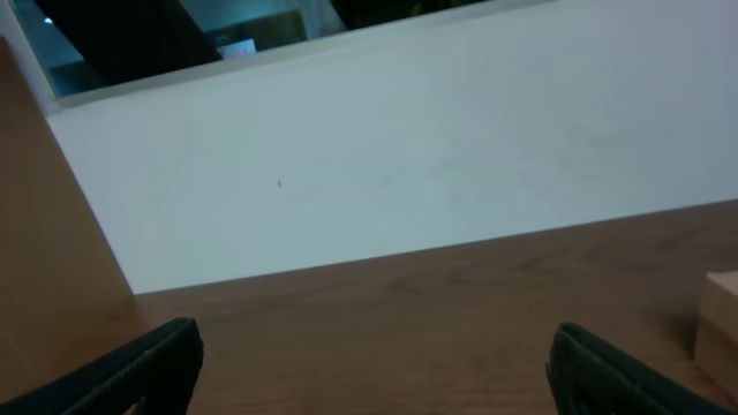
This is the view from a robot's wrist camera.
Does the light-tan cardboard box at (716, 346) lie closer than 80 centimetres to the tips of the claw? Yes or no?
yes
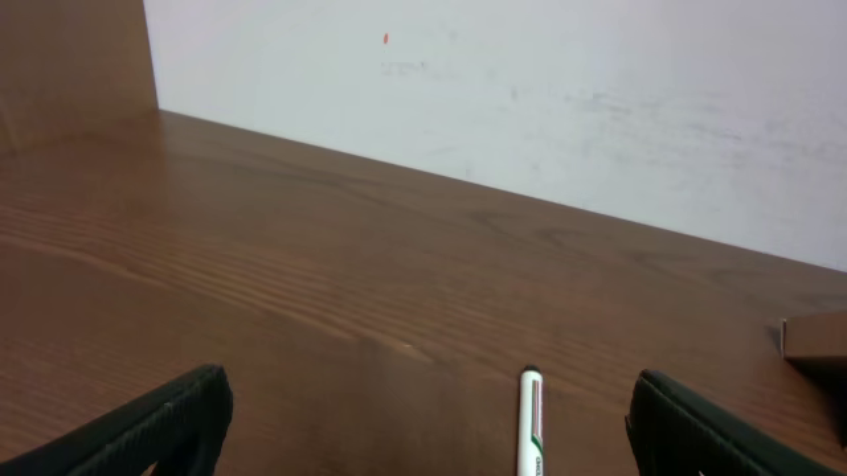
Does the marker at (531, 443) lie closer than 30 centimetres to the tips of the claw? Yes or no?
yes
